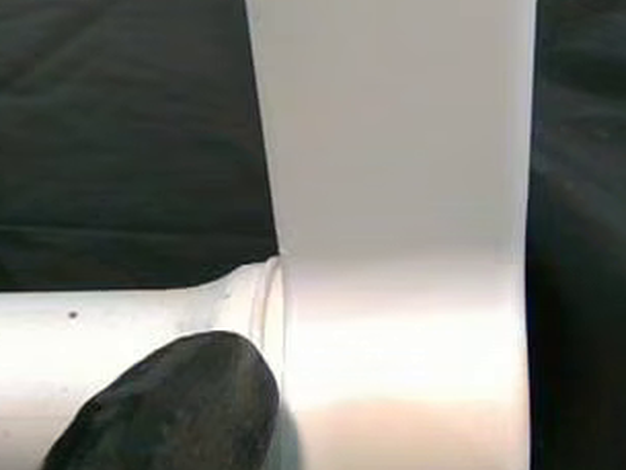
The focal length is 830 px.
The depth gap between point [115, 390] and the farther corner socket @ [399, 397] is 3.0 cm.
Point [288, 337] appears at a camera distance of 11.7 cm.
The estimated depth of point [456, 72] from the camera is 9.9 cm.
Judging by eye, point [514, 415] is 11.0 cm from the camera.
